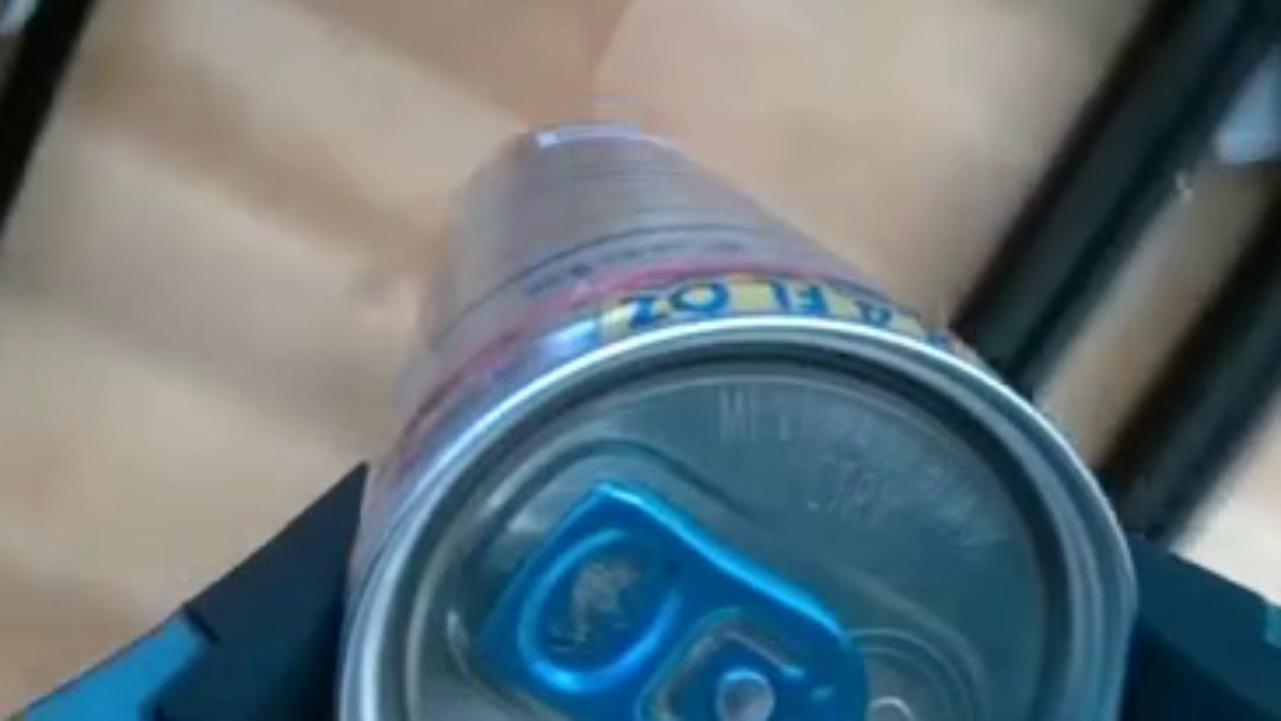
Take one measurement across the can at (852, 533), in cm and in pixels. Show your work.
Real span ≈ 4.9 cm
Edges: (362, 533), (1118, 533)
Span in the image = 1118 - 362 = 756 px
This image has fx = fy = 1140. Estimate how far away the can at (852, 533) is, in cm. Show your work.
Depth = focal length · real span / span in the image = 1140 · 4.9 / 756 = 7.4 cm
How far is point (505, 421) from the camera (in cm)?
7.1
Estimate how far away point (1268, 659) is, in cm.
6.7
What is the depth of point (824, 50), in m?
0.247
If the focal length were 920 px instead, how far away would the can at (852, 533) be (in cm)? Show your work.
Depth = focal length · real span / span in the image = 920 · 4.9 / 756 = 6.0 cm
